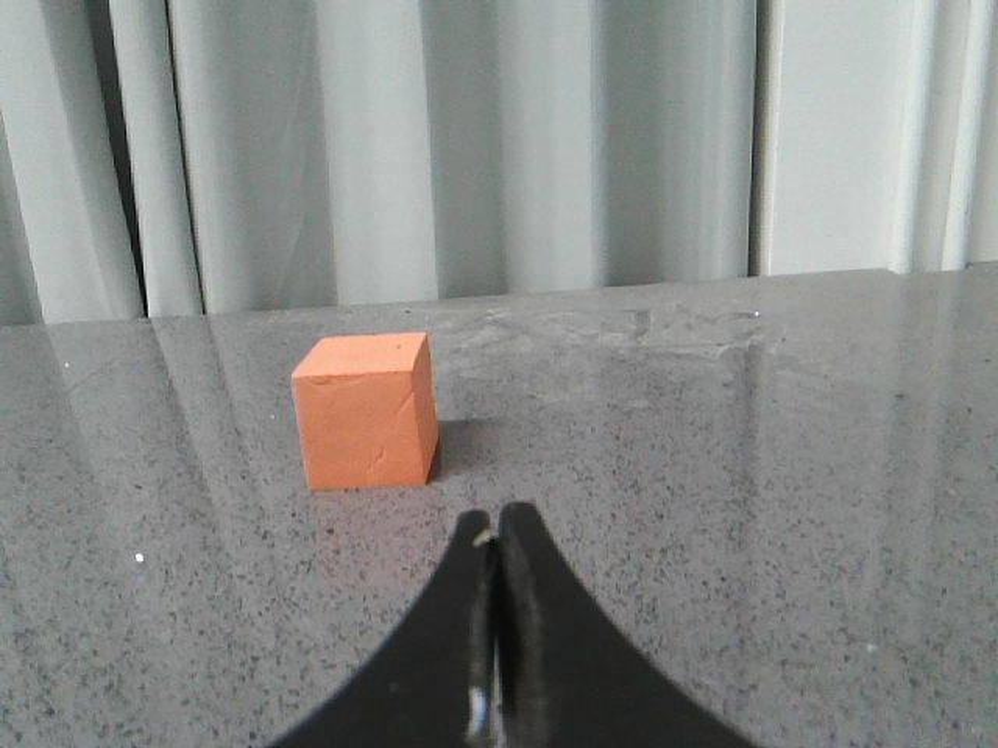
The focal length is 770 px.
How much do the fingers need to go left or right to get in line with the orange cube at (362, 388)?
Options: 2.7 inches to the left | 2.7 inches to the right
2.7 inches to the left
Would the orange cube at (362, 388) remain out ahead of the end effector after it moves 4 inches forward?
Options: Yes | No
Yes
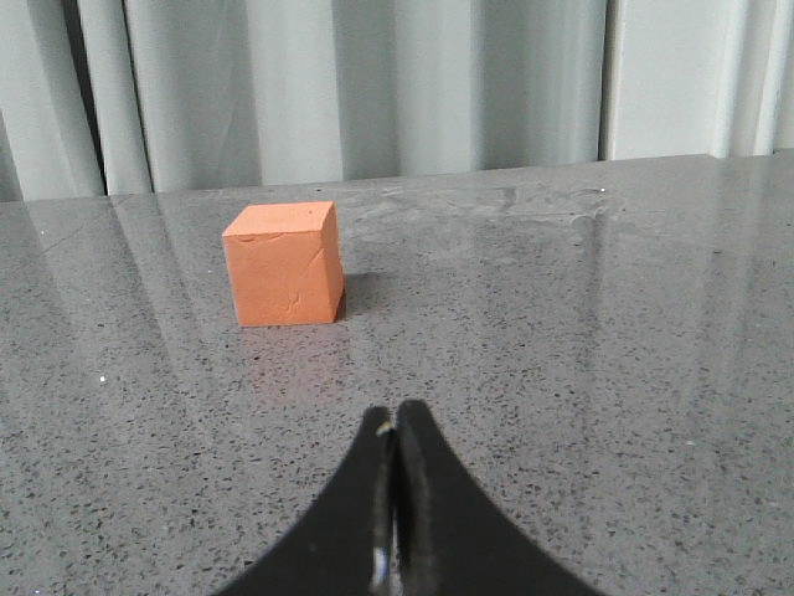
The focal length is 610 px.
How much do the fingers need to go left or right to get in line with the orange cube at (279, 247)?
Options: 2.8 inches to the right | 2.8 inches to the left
2.8 inches to the left
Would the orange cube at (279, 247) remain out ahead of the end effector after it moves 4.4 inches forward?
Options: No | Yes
Yes
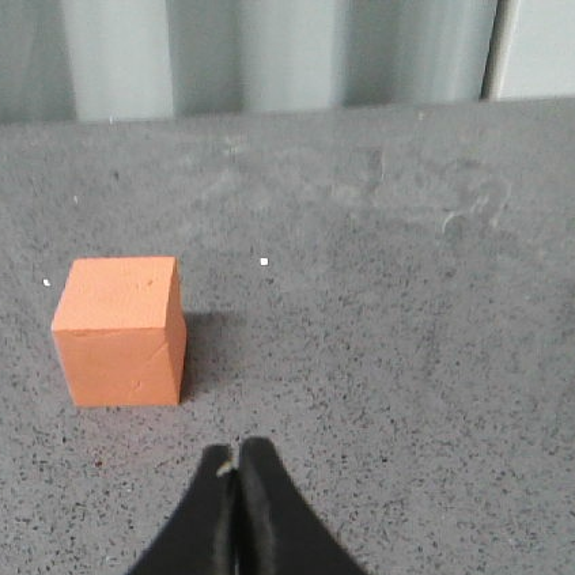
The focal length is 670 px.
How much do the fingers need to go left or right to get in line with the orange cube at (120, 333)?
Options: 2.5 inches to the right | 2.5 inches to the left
2.5 inches to the left
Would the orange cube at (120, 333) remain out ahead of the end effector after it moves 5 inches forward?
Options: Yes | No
Yes
